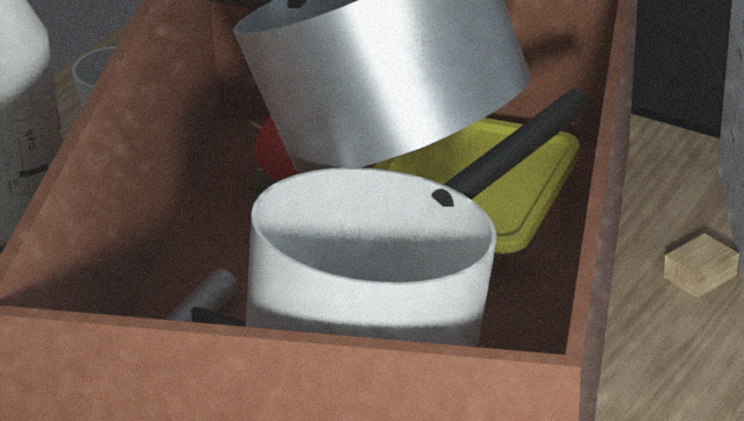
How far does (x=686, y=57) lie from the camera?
1862mm

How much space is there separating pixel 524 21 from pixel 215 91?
30.5 cm

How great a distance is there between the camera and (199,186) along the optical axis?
5.863 ft

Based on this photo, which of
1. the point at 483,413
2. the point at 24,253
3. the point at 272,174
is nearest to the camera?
the point at 483,413

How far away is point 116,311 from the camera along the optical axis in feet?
5.204

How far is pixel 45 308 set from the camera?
1.408 m

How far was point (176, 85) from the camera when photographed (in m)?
1.717

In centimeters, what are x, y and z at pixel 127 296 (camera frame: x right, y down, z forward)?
(-20.1, 7.1, 161.5)

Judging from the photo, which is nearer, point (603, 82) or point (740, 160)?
point (740, 160)

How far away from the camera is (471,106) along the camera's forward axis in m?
1.415

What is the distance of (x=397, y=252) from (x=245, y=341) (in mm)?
228

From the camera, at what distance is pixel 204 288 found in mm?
1616

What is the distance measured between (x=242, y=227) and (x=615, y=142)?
15.17 inches

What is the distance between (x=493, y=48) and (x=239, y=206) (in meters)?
0.405

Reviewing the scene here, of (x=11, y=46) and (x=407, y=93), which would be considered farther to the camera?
(x=11, y=46)

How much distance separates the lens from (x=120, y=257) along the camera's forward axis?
5.205 ft

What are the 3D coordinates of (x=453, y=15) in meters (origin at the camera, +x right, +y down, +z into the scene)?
(0.058, -0.139, 1.403)

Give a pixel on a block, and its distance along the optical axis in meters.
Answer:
(701, 265), 1.634 meters
